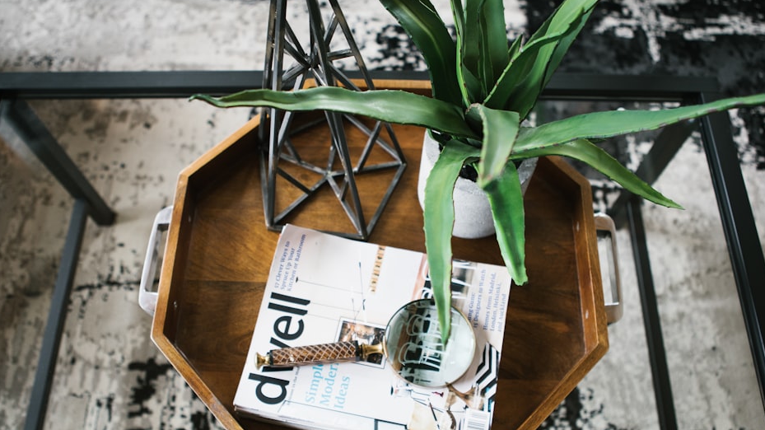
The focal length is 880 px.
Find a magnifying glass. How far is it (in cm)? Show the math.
Pixel: (398, 347)
Edges: (256, 357), (475, 341)
Apparent span = sqrt((475 - 256)^2 + (357 - 341)^2) = 220 px
True span ≈ 24.9 cm
Distance from the camera = focal length * true span / apparent span = 880 * 24.9 / 220 = 99.6 cm
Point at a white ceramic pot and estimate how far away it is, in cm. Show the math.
Pixel: (466, 194)
Edges: (420, 165), (492, 214)
Apparent span = sqrt((492 - 420)^2 + (214 - 165)^2) = 87 px
True span ≈ 10.0 cm
Distance from the camera = focal length * true span / apparent span = 880 * 10.0 / 87 = 101.1 cm
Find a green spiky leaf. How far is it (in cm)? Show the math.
Pixel: (444, 222)
Edges: (444, 338), (450, 140)
Apparent span = sqrt((450 - 444)^2 + (338 - 140)^2) = 198 px
True span ≈ 19.0 cm
Distance from the camera = focal length * true span / apparent span = 880 * 19.0 / 198 = 84.4 cm
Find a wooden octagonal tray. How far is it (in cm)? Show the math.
Pixel: (241, 270)
Edges: (159, 292), (604, 327)
Apparent span = sqrt((604 - 159)^2 + (327 - 292)^2) = 446 px
True span ≈ 52.8 cm
Distance from the camera = focal length * true span / apparent span = 880 * 52.8 / 446 = 104.2 cm
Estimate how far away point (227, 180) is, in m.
1.117
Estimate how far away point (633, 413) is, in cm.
138.4
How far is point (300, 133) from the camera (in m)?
1.144
